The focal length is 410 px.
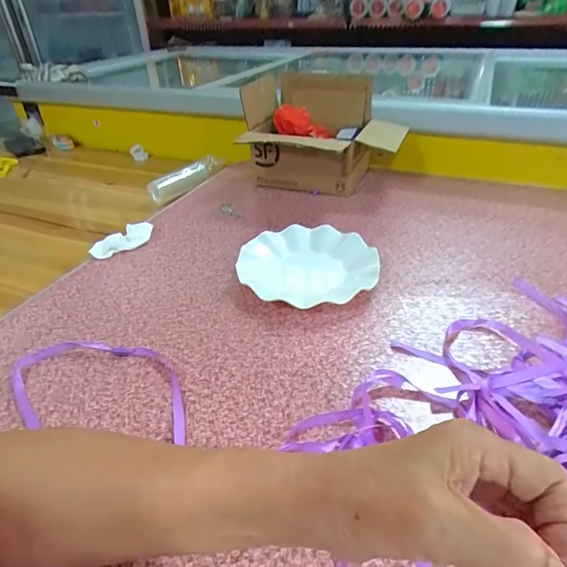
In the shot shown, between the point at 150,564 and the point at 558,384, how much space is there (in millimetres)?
362

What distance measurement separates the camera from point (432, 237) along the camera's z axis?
610 millimetres

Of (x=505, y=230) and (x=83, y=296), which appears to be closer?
(x=83, y=296)

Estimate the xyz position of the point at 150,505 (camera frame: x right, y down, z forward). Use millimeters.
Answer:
(-74, 124, 225)

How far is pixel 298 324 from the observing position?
1.544ft

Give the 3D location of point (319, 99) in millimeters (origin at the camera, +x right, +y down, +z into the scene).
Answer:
(69, -352, 778)

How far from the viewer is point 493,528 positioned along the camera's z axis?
0.504 ft

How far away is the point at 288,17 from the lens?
1.664 metres

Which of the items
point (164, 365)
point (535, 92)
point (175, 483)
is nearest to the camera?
point (175, 483)

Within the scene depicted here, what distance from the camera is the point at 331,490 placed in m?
0.187

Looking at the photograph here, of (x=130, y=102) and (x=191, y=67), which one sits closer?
(x=130, y=102)

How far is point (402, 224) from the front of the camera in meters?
0.645

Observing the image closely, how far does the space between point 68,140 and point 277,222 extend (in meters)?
0.852

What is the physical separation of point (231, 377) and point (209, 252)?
9.68 inches

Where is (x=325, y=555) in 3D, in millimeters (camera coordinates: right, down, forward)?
(29, 187, 279)

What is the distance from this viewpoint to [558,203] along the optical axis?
0.678 metres

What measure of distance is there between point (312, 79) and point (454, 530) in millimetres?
775

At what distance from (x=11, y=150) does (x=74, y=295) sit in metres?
0.904

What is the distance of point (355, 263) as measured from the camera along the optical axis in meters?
0.538

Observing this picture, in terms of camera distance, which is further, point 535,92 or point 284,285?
point 535,92

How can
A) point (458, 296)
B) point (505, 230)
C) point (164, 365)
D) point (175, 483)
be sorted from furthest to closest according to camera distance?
point (505, 230), point (458, 296), point (164, 365), point (175, 483)

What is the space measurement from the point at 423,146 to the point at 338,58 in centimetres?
114.3

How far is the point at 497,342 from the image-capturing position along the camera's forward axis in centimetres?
43.2
